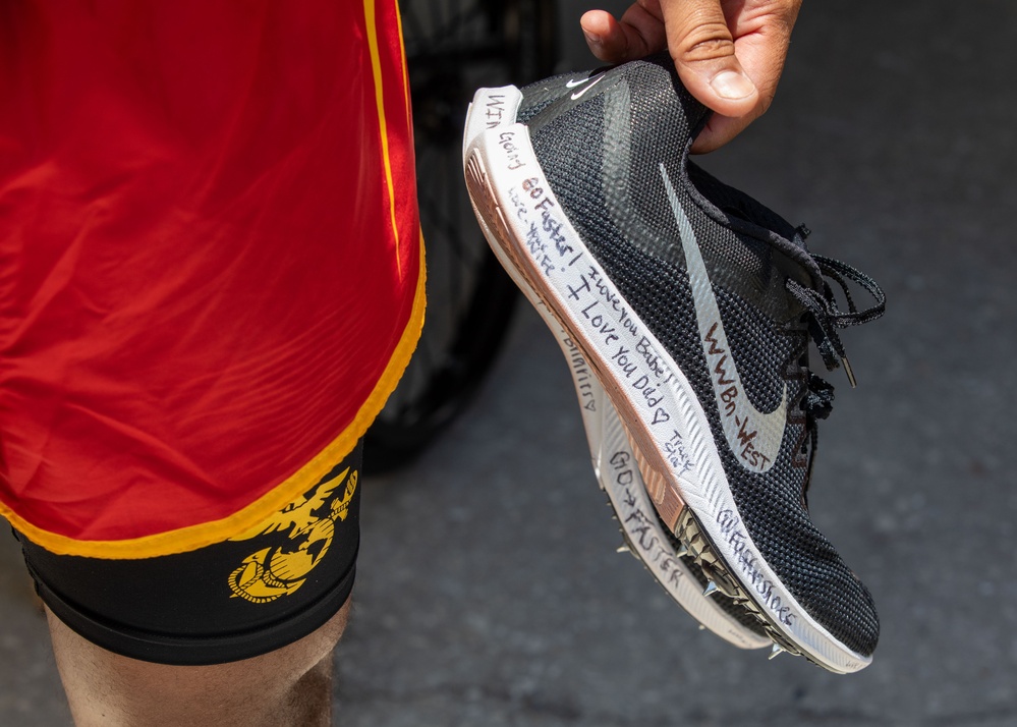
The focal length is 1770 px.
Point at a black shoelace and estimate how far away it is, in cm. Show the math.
Location: (827, 330)
Edge pixels: (806, 228), (806, 507)
Size in the image = 507 - 228 = 279 px
Physical size ~ 12.7 cm
Distance from the camera = focal length * physical size / size in the image = 1770 * 12.7 / 279 = 80.6 cm
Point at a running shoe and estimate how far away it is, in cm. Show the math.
Location: (688, 334)
Edge pixels: (566, 95), (856, 670)
Size in the image = sqrt((856 - 566)**2 + (670 - 95)**2) = 644 px
Physical size ~ 28.3 cm
Distance from the camera = focal length * physical size / size in the image = 1770 * 28.3 / 644 = 77.8 cm
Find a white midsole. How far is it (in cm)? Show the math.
Location: (633, 373)
Edge pixels: (478, 136), (833, 670)
Size in the image = sqrt((833 - 478)**2 + (670 - 136)**2) = 641 px
Physical size ~ 27.7 cm
Distance from the camera = focal length * physical size / size in the image = 1770 * 27.7 / 641 = 76.5 cm
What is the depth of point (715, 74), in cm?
71.9
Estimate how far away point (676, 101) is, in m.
0.75
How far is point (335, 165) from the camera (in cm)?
64.8
